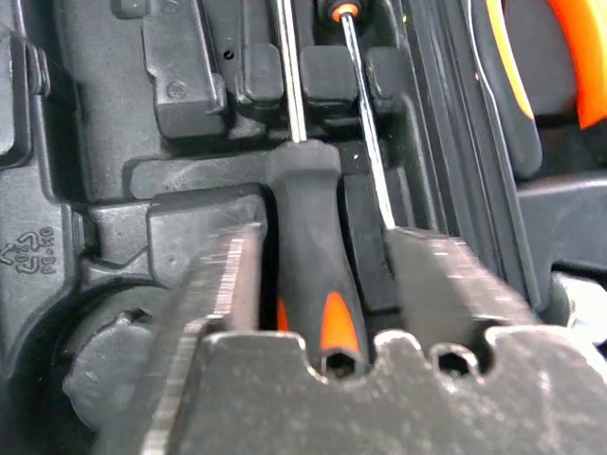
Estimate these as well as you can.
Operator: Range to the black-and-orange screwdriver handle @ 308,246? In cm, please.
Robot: 8.9 cm from the camera.
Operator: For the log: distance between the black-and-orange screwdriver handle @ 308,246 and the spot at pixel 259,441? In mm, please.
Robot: About 55 mm apart.
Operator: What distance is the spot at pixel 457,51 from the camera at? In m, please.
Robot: The depth is 0.122 m.
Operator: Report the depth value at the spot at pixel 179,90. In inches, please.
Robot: Looks like 4.6 in.
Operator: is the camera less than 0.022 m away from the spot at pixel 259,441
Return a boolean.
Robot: false
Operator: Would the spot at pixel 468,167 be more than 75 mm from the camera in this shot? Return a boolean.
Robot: true
